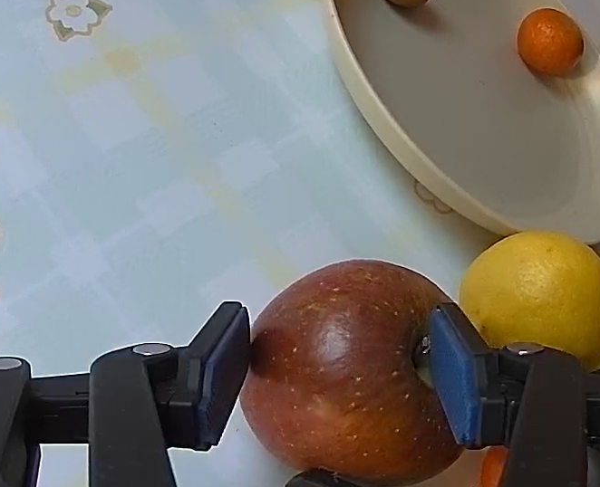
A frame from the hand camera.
the surface at (178, 277) camera depth = 0.21 m
the surface at (517, 338) range from camera = 0.22 m
depth to the surface at (202, 205) = 0.22 m
